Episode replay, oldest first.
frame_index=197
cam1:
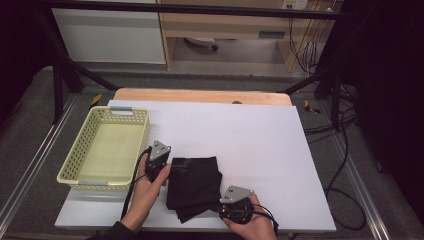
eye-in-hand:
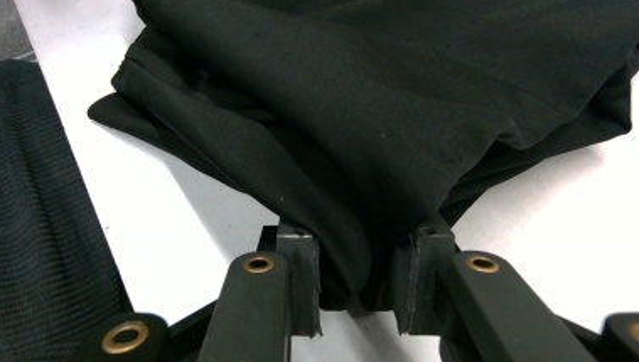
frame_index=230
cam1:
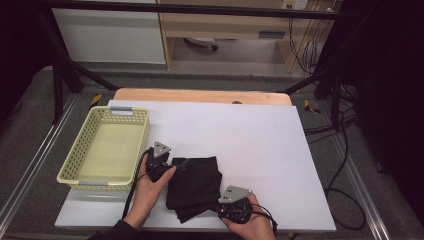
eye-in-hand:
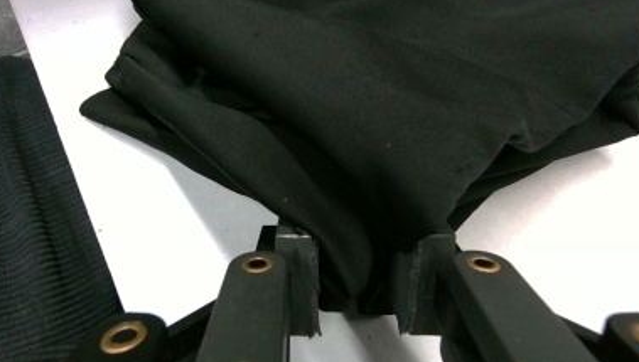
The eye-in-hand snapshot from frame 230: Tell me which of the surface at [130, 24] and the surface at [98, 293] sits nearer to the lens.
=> surface at [130, 24]
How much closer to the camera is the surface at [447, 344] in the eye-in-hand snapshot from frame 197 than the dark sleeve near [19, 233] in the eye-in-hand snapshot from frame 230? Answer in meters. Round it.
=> 0.15
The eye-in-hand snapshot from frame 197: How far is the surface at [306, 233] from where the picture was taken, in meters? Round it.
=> 0.08
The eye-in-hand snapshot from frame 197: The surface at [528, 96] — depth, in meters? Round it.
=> 0.12
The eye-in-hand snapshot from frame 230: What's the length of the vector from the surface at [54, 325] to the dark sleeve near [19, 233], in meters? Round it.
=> 0.06
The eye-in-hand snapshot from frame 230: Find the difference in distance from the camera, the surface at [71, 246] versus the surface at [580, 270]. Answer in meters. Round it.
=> 0.10
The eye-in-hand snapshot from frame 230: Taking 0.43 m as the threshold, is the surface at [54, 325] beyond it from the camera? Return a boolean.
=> false
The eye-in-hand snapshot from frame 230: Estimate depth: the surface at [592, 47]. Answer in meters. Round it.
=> 0.12
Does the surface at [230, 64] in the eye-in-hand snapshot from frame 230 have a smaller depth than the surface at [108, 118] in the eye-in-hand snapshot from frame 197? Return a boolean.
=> true
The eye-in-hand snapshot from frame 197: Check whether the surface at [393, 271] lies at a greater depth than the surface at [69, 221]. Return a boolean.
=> false
